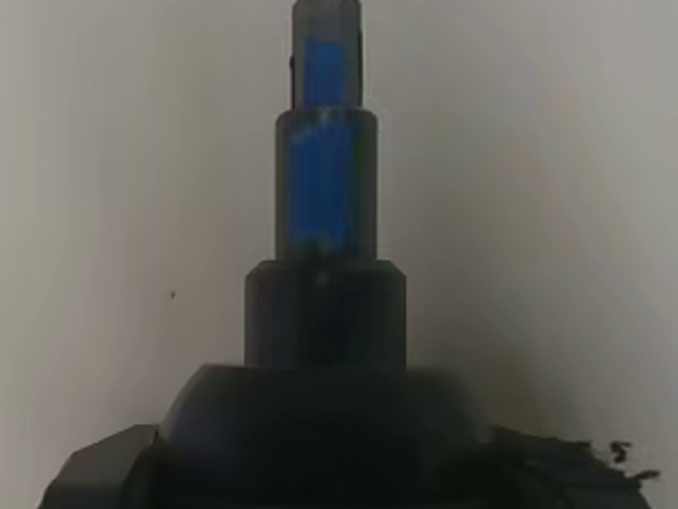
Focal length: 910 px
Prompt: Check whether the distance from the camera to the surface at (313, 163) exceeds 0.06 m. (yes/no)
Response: Yes.

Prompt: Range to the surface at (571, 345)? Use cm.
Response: 9.8 cm.

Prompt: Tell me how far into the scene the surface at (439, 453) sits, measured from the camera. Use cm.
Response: 8.1 cm.

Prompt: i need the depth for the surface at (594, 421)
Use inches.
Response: 3.7 in.

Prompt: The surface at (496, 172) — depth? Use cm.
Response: 10.2 cm.

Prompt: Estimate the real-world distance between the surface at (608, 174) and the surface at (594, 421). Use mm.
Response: 27 mm.

